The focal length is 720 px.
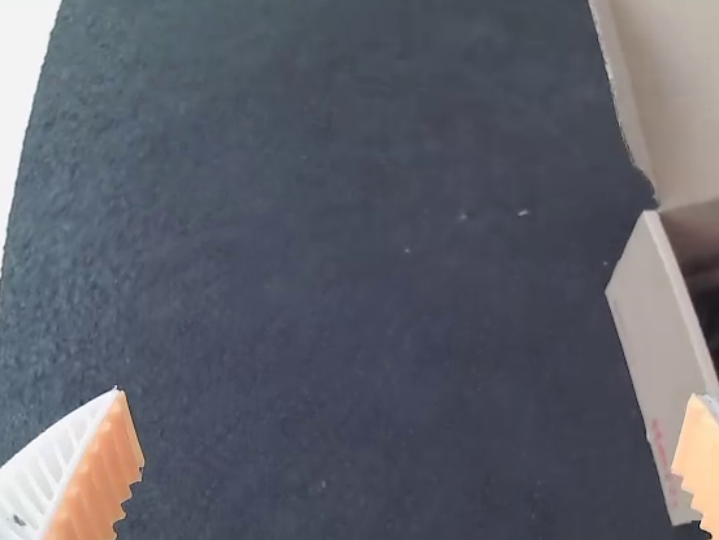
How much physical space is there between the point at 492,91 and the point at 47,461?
14.20 inches

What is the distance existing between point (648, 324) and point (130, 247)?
0.914ft

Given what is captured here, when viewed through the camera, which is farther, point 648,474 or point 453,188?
point 453,188

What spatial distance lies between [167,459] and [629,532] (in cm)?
23.0

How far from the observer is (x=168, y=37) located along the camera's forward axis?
1.516ft

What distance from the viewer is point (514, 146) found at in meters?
0.39

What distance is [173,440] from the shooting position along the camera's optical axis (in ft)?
1.12

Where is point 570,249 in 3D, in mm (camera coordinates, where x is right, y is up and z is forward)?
(110, 11, 364)

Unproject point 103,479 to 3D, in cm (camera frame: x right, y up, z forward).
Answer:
(-4.5, -3.5, 11.1)

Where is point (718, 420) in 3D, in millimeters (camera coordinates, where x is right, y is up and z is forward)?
(62, -26, 108)

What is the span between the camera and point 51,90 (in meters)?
0.46

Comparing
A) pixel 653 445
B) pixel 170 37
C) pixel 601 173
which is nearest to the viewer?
pixel 653 445

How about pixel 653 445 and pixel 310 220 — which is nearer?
pixel 653 445

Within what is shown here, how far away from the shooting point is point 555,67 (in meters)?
0.41

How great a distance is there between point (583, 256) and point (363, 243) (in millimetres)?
115

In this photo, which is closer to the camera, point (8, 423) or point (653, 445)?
point (653, 445)

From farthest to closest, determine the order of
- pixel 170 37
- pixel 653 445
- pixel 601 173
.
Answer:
pixel 170 37 > pixel 601 173 > pixel 653 445

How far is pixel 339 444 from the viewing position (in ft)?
1.09

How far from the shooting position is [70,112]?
17.49 inches

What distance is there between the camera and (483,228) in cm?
37.3

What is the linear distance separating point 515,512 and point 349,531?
0.256 feet

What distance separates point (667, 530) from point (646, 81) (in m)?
0.21

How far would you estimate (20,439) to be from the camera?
0.35m
